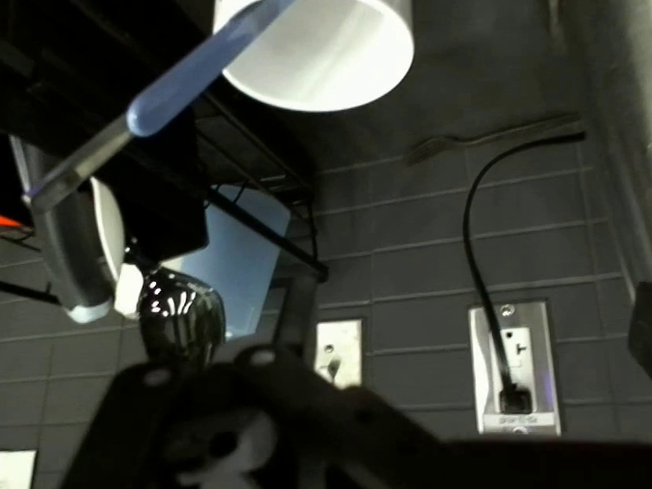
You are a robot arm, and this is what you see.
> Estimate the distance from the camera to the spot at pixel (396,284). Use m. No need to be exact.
0.53 metres
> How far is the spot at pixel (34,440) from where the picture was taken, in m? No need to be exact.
0.66 metres
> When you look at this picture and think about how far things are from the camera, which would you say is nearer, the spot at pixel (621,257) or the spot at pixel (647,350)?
the spot at pixel (647,350)
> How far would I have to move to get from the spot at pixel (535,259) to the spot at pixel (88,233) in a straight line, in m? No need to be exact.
0.36 metres
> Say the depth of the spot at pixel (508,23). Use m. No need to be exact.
0.38 metres
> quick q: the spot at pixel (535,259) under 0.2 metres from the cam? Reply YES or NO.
NO
